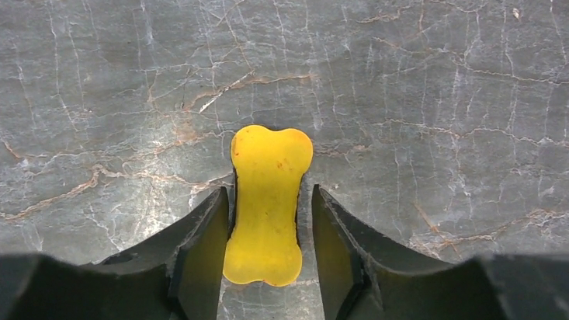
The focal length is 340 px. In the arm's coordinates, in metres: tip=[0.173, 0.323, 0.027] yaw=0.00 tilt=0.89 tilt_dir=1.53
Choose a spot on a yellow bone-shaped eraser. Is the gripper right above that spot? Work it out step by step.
Yellow bone-shaped eraser: pixel (269, 153)
Spot straight below the gripper: (270, 195)
Offset right in the image ~ 0.000 m
Offset up in the image ~ 0.019 m
Image right, in the arm's axes = (cos(yaw), sin(yaw)) = (cos(0.00), sin(0.00)) = (1.000, 0.000)
Image up, in the arm's axes = (-sin(yaw), cos(yaw)) = (0.000, 1.000)
Move = offset right * image right + offset up * image up = 0.000 * (1.000, 0.000) + 0.019 * (0.000, 1.000) = (0.000, 0.019) m
Goal = tip + move = (0.173, 0.323) + (0.000, 0.019) = (0.173, 0.342) m
Distance to move = sqrt(0.000**2 + 0.019**2) = 0.019 m
Lined up (within 0.02 m)? 0.019 < 0.02, so yes
